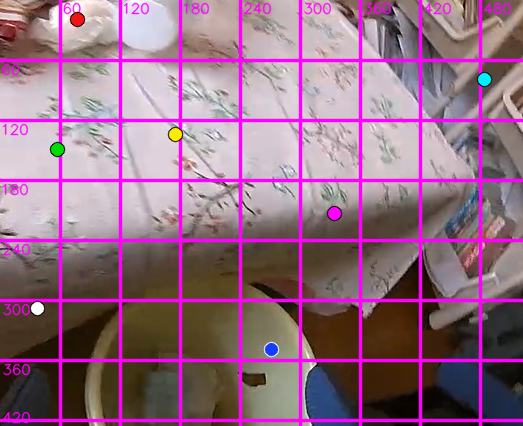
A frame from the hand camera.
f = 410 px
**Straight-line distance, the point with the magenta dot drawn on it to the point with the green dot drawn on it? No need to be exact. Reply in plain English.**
approx 16 cm

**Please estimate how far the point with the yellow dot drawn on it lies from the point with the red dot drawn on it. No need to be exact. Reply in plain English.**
approx 10 cm

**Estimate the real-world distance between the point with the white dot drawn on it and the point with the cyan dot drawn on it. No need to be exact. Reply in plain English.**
That's roughly 89 cm.

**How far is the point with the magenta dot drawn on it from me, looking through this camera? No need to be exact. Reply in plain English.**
Estimated at 25 cm.

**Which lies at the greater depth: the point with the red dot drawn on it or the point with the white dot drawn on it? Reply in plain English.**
I think the point with the red dot drawn on it.

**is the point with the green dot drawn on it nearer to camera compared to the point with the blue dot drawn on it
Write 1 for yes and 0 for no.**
1

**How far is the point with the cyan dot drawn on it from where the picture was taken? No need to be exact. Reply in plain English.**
75 cm from the camera.

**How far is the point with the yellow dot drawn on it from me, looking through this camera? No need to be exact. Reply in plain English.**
It's about 21 cm away.

